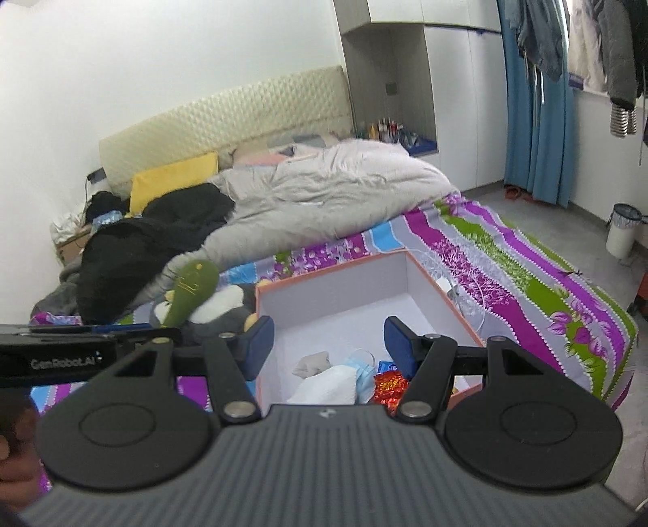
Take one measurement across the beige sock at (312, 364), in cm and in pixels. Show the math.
Actual size ~ 7.0 cm
Edges: (292, 371), (329, 359)
Size in the image = sqrt((329 - 292)**2 + (371 - 359)**2) = 39 px
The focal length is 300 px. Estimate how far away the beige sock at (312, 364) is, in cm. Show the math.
Depth = focal length * actual size / size in the image = 300 * 7.0 / 39 = 53.8 cm
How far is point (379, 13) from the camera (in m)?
1.303
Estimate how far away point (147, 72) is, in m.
1.523
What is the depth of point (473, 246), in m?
0.720
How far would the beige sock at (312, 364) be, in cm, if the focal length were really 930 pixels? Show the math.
Depth = focal length * actual size / size in the image = 930 * 7.0 / 39 = 166.9 cm
